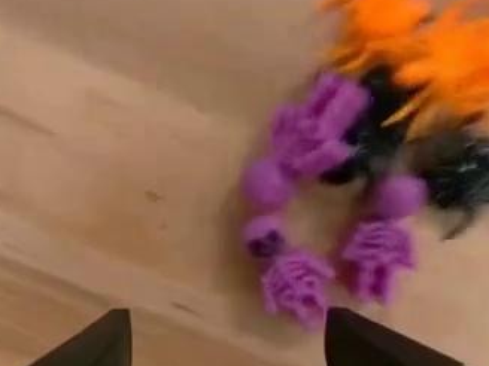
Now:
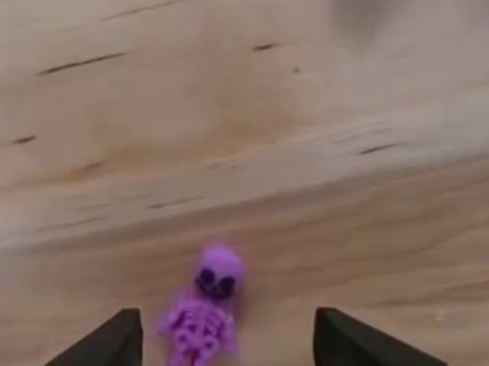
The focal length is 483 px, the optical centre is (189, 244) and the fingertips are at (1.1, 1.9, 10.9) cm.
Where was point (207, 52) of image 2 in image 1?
[116, 174]
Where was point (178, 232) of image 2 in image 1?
[17, 275]
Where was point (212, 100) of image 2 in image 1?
[102, 207]
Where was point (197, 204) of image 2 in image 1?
[45, 266]
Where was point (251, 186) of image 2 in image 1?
[89, 278]
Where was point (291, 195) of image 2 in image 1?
[112, 302]
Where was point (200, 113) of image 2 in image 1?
[89, 210]
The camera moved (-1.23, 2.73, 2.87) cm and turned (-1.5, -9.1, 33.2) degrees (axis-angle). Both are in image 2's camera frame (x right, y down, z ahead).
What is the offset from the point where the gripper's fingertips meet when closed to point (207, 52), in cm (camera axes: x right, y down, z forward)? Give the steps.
In image 1: (116, 174)
Lens distortion: small
With the camera's turn undone = (116, 174) rotated by (1.5, 9.1, -33.2) degrees = (160, 192)
Disparity in y = 192 - 52 = 140 px
Pixels from centre = 192 - 244 = -52 px
Depth = (focal length * move down - pixels from centre * move ahead) / disparity = (483 * 2.73 - (-52) * 2.87) / 140 = (1318.59 - (-149.24)) / 140 = 1467.83 / 140 = 10.5 cm
Right of the camera = (x - centre x) * depth / focal length = (207 - 189) * 10.5 / 483 = 0.4 cm
Down from the camera = (y - centre y) * depth / focal length = (52 - 244) * 10.5 / 483 = -4.2 cm
From the fingertips = (right, down, depth) - fingertips = (0.4, -4.2, 10.5) - (1.1, 1.9, 10.9) = (-0.7, -6.1, -0.4) cm
Would the fingertips close on that exact spot? no
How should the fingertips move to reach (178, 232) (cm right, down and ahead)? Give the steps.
In image 1: (17, 275)
Lens distortion: small
With the camera's turn undone = (17, 275) rotated by (1.5, 9.1, -33.2) degrees = (135, 326)
Disparity in y = 326 - 232 = 94 px
Pixels from centre = 326 - 244 = 82 px
Depth = (focal length * move down - pixels from centre * move ahead) / disparity = (483 * 2.73 - 82 * 2.87) / 94 = (1318.59 - 235.34) / 94 = 1083.25 / 94 = 11.5 cm
Right of the camera = (x - centre x) * depth / focal length = (178 - 189) * 11.5 / 483 = -0.3 cm
Down from the camera = (y - centre y) * depth / focal length = (232 - 244) * 11.5 / 483 = -0.3 cm
From the fingertips = (right, down, depth) - fingertips = (-0.3, -0.3, 11.5) - (1.1, 1.9, 10.9) = (-1.4, -2.2, 0.6) cm
Would the fingertips close on that exact spot? maybe
